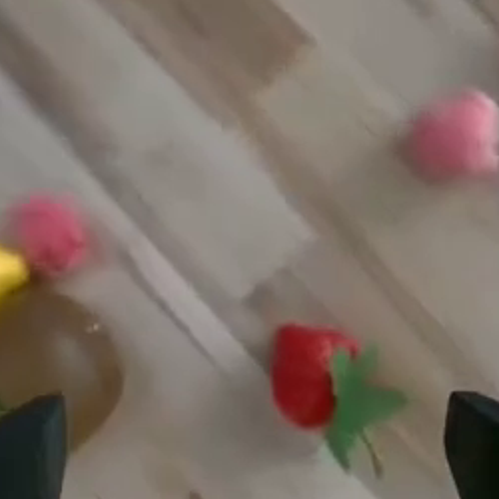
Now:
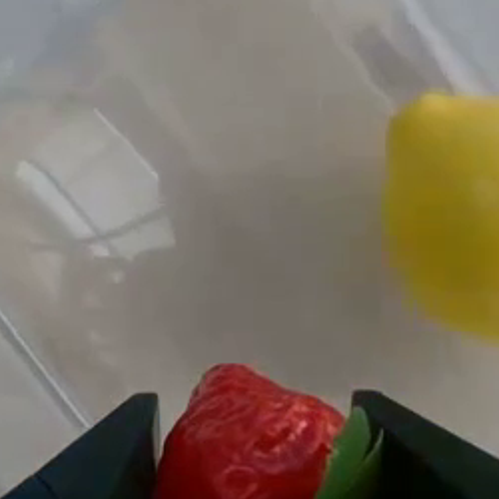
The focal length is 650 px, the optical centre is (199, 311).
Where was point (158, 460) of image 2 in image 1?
on the gripper
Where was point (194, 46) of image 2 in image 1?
out of view
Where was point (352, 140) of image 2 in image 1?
out of view
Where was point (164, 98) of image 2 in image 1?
out of view
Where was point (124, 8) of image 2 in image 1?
out of view
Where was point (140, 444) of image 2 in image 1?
on the gripper
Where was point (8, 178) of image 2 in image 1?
out of view
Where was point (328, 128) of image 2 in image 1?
out of view
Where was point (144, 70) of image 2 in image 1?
out of view
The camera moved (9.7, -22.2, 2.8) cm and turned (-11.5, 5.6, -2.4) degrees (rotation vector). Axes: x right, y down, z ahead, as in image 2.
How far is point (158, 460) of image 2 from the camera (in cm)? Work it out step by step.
Same point in image 1: it moves with the camera, so can't triangulate
Depth by eye ≈ 9.5 cm
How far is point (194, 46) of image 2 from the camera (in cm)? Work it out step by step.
Same point in image 1: out of view, so can't triangulate
Depth by eye ≈ 14.9 cm
